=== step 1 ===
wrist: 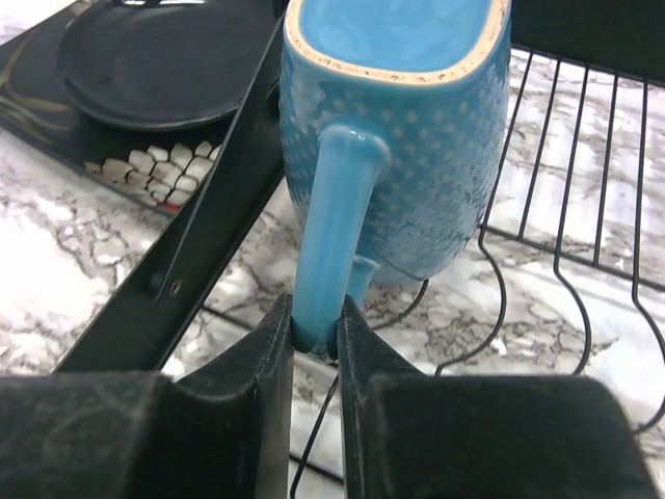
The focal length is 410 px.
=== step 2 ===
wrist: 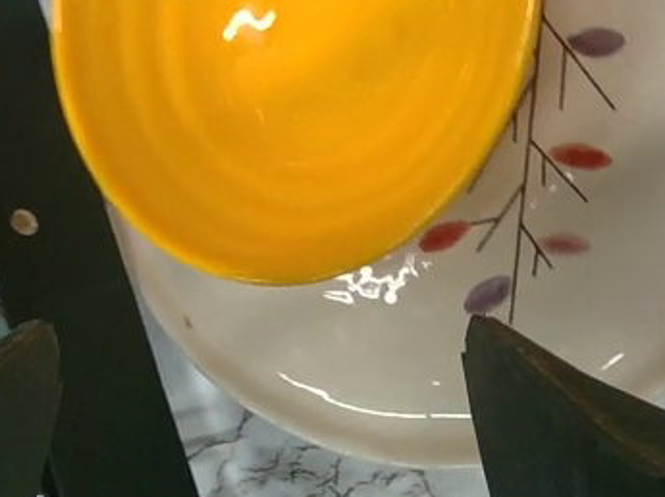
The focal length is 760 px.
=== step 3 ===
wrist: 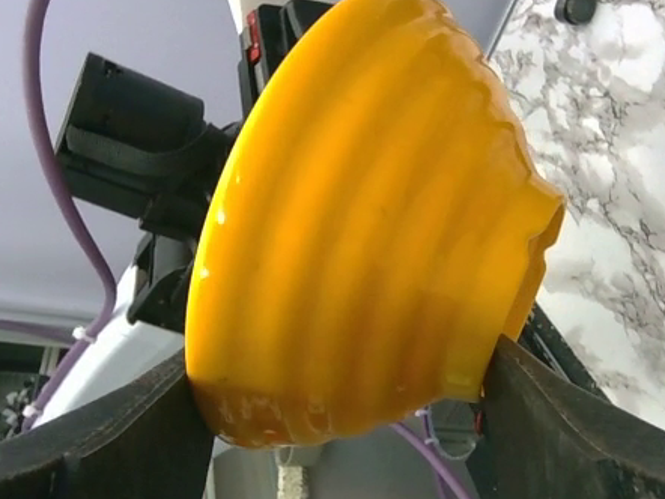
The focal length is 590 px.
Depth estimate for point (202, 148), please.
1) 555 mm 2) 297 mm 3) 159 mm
2
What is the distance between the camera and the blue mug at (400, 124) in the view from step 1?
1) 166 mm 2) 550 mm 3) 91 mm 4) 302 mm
3
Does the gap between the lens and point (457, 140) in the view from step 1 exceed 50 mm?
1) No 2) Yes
2
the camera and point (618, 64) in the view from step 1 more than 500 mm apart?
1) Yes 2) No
2
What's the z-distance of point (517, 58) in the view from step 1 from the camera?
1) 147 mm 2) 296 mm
2
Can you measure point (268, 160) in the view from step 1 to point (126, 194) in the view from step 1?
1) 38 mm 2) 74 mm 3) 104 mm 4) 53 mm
2
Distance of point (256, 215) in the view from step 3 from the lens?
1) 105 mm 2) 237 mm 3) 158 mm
1
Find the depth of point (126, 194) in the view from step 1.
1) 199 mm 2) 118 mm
1
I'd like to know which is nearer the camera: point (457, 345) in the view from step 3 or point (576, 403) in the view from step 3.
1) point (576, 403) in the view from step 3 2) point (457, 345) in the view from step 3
1
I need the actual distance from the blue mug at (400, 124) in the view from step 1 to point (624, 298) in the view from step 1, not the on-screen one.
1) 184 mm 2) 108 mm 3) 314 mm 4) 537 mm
1
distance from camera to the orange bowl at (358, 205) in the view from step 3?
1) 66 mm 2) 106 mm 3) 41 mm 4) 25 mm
2
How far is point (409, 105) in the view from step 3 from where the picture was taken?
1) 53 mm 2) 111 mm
2
